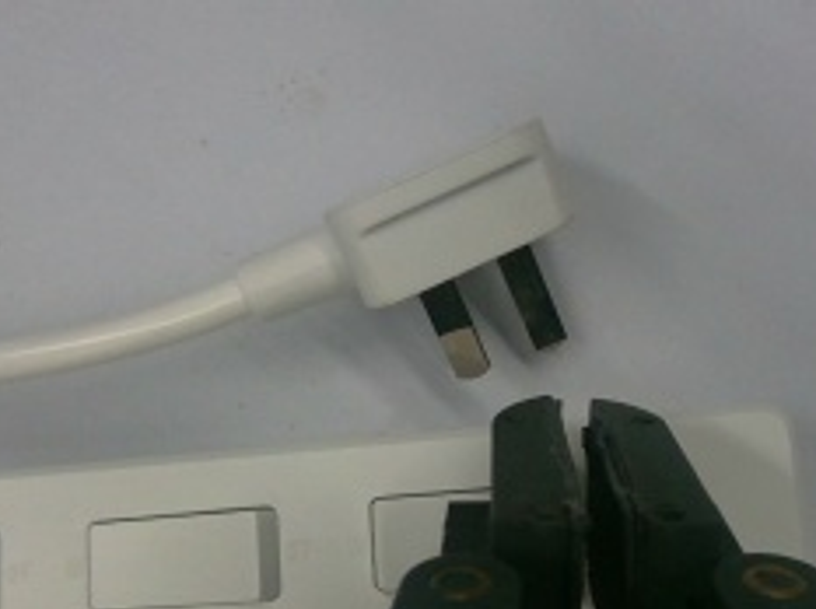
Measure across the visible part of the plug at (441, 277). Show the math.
True span ≈ 3.0 cm
Opposite edges: (374, 307), (563, 224)
Apparent span = √((563 - 374)² + (307 - 224)²) = 206 px
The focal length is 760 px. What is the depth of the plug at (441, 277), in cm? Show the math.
Distance from the camera = focal length · true span / apparent span = 760 · 3.0 / 206 = 11.1 cm
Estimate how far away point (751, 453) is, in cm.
10.9
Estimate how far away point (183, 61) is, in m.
0.150
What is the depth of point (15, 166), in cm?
15.1
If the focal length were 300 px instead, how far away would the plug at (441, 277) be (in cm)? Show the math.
Distance from the camera = focal length · true span / apparent span = 300 · 3.0 / 206 = 4.4 cm
